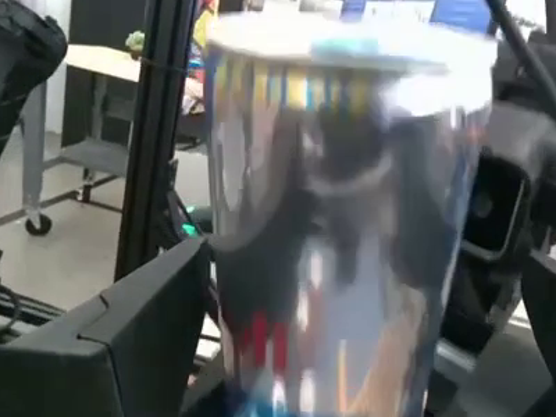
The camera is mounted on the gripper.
- Looking at this photo, is pixel column 419, row 88 or pixel column 533, row 210 farther from where the picture was taken?
A. pixel column 419, row 88 B. pixel column 533, row 210
- B
- Estimate the distance between the camera and pixel column 248, row 97.
A. 0.070 m B. 0.144 m C. 0.101 m
- A
- How far from the camera would you say pixel column 310, row 284 is?
A. 0.078 m B. 0.164 m
- A
- I'm wondering how far pixel column 377, row 182 is from pixel column 248, row 97.
A. 0.024 m B. 0.044 m
- A
- How far into the scene is pixel column 34, row 263, counting from the camera?
A. 3.943 m B. 2.282 m
- B
- How much distance separates the camera from pixel column 377, row 182?
A. 0.291 m B. 0.113 m C. 0.181 m D. 0.070 m
- D
- If you measured straight from pixel column 442, row 120 to pixel column 34, row 263 with a ruler, what would you get?
A. 2.512 m B. 1.650 m
- A
- So how far away from us is pixel column 442, row 120 in this picture?
A. 0.068 m B. 0.111 m
- A
